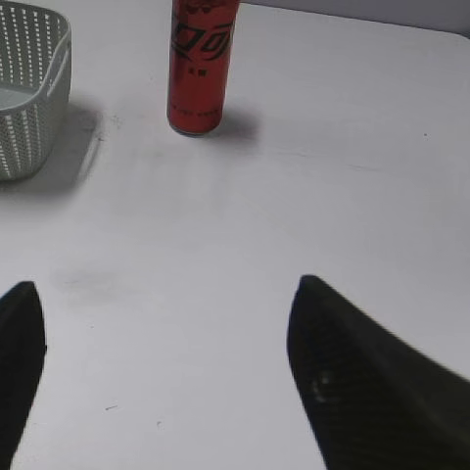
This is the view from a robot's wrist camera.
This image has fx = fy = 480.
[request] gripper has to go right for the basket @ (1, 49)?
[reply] No
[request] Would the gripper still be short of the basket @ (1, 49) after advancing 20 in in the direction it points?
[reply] No
